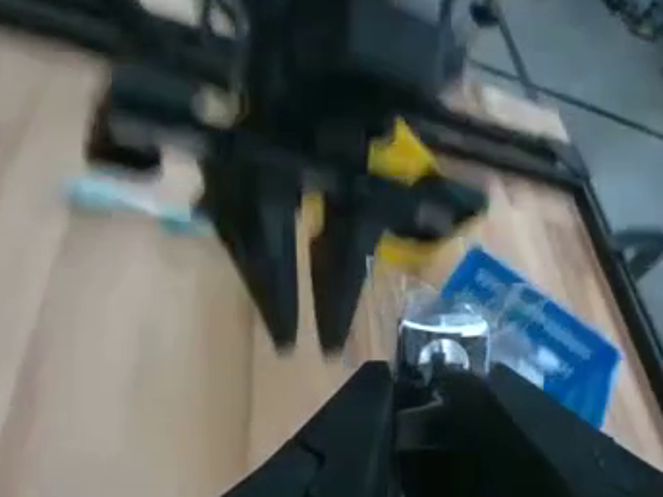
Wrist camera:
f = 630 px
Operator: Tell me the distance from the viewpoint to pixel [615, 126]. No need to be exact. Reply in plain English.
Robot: The camera sees pixel [615, 126] at a depth of 297 centimetres.
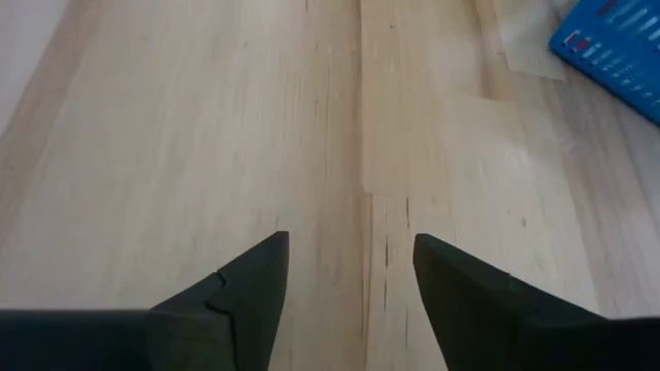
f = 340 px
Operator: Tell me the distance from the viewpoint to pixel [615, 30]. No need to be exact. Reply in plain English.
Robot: The camera sees pixel [615, 30] at a depth of 18 centimetres.
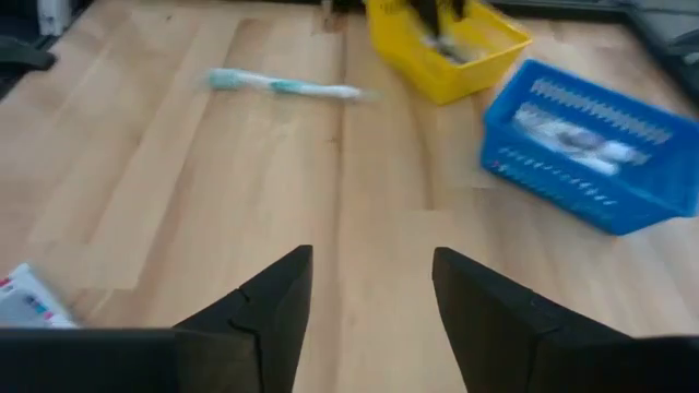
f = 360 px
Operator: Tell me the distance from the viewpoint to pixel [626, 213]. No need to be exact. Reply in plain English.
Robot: The camera sees pixel [626, 213] at a depth of 26 centimetres.
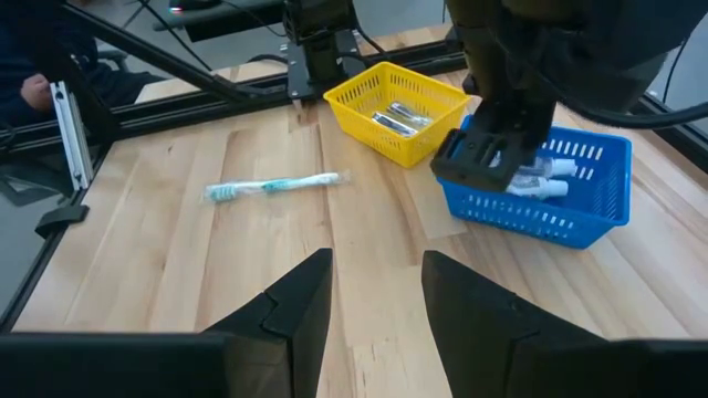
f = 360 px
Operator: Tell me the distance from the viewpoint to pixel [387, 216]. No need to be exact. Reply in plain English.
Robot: The camera sees pixel [387, 216] at a depth of 38 centimetres.
